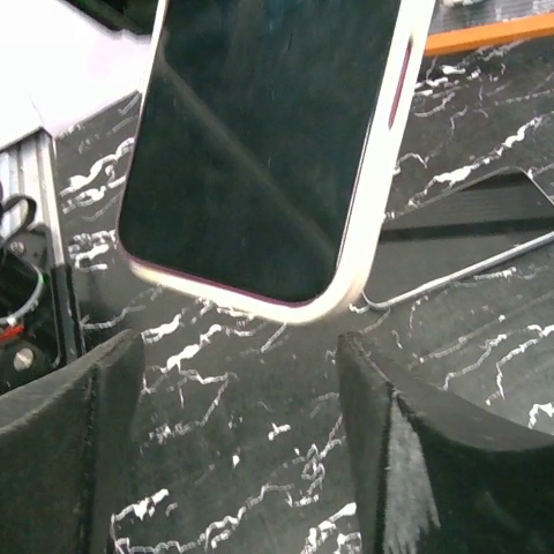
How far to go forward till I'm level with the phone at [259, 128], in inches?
~0.7in
